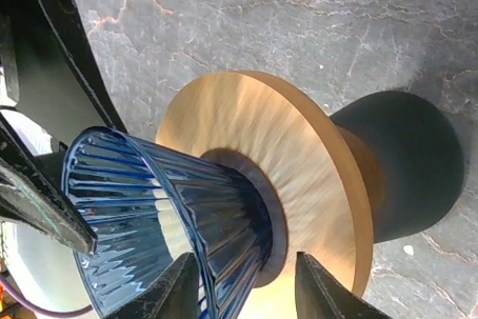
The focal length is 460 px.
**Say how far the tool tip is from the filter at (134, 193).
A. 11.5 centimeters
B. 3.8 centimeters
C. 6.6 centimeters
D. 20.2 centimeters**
C

